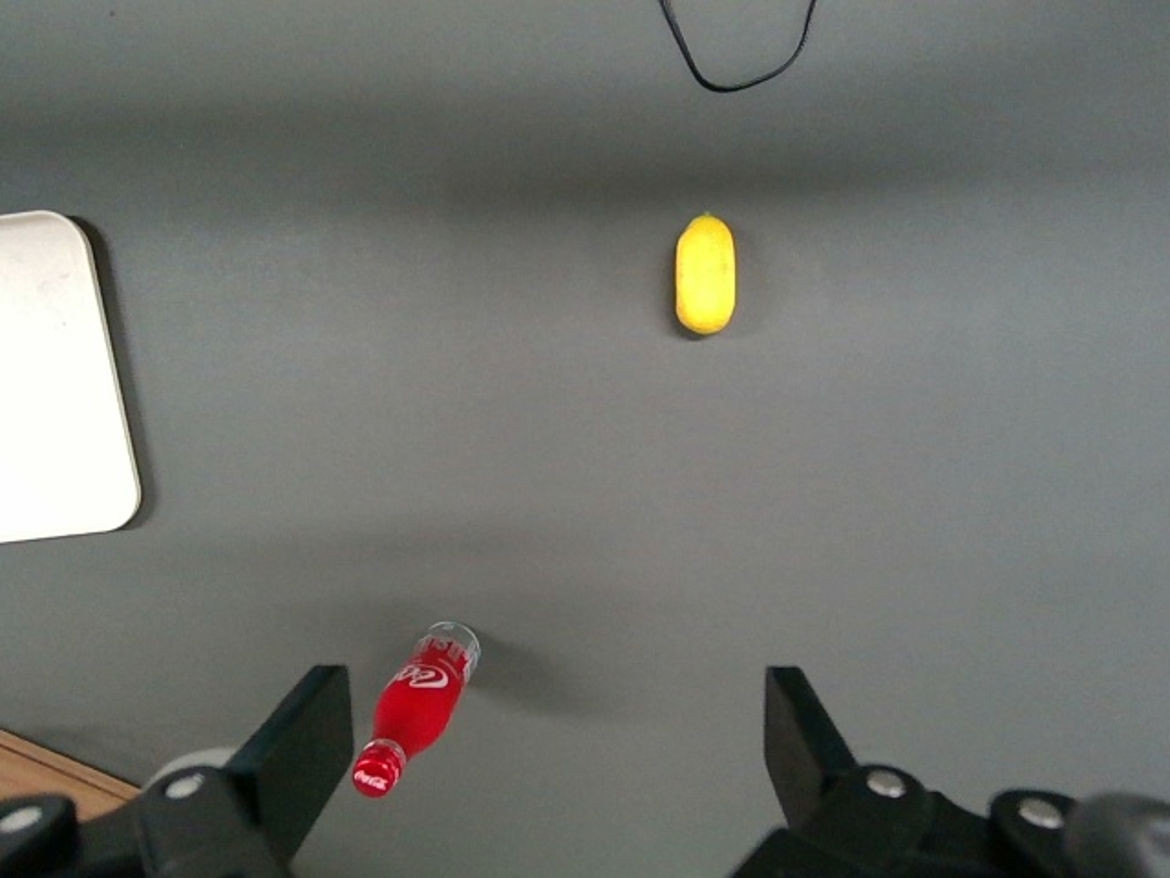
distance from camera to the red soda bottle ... 48.9 cm
